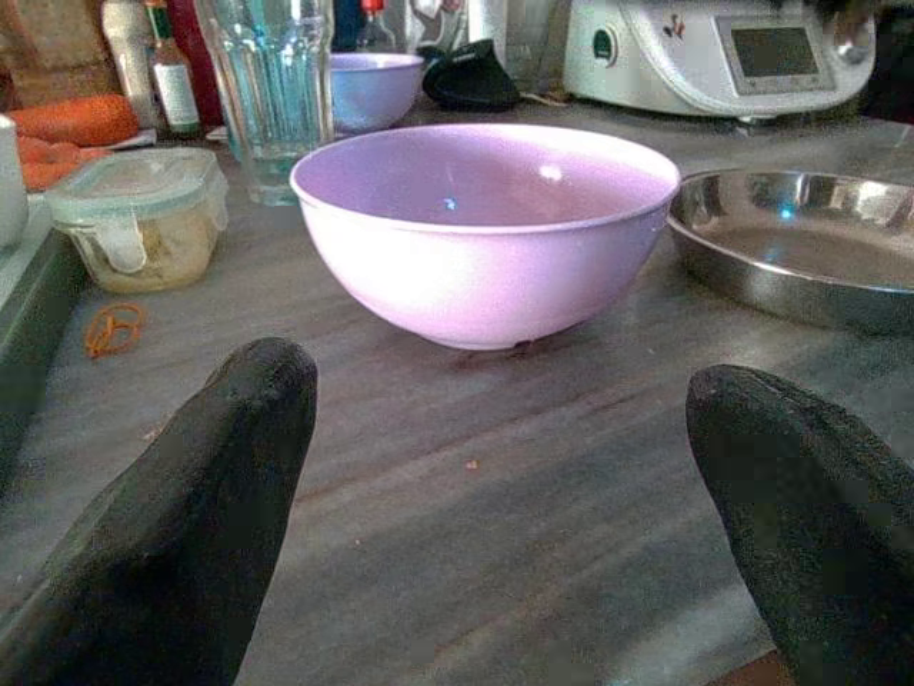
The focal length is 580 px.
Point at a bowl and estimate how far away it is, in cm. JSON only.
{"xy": [487, 236], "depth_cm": 16.3}
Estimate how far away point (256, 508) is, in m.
0.073
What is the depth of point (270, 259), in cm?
30.3
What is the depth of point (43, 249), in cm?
25.5
